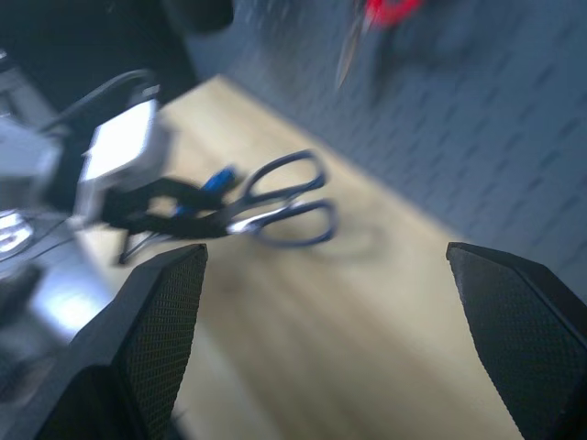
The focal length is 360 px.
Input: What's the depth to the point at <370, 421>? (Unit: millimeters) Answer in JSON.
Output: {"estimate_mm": 267}
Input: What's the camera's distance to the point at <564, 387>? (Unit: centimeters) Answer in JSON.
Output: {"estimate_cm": 6.2}
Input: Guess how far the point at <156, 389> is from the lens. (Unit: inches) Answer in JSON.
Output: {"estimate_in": 2.7}
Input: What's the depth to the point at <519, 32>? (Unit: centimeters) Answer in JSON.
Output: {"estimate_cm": 19.5}
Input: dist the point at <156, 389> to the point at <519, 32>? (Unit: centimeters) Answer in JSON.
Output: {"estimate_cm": 23.9}
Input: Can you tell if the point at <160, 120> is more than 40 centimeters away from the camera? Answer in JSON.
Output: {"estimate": false}
